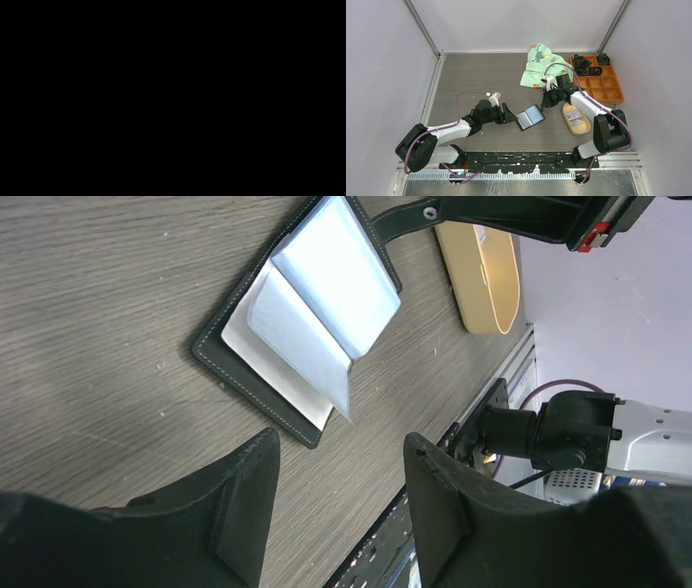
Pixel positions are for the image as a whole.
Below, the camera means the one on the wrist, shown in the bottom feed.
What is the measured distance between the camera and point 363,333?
0.260 metres

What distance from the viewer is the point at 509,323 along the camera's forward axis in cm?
43.1

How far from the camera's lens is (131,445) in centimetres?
16.0

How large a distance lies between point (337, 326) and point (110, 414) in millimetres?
142

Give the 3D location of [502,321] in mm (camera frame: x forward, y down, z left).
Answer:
(433, -90, -194)

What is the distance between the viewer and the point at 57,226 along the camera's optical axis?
0.136 meters

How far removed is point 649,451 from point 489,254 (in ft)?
0.914

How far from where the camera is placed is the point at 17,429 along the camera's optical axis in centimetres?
13.0

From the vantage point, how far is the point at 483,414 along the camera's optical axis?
1.518 feet

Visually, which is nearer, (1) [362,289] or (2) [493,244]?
(1) [362,289]

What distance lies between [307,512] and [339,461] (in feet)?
0.144

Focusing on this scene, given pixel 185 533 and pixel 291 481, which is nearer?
pixel 185 533

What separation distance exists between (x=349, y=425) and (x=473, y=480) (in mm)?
191

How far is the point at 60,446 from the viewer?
0.140 m

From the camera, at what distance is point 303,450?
0.789 ft

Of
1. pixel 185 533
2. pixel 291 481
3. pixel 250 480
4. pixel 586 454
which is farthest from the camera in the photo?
pixel 586 454

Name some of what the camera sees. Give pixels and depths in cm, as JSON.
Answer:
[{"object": "tan oval tray", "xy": [483, 277], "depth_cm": 36.5}, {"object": "holder", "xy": [245, 380], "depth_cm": 19.8}]

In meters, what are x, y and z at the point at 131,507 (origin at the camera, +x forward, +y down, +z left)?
(0.070, 0.022, 0.043)
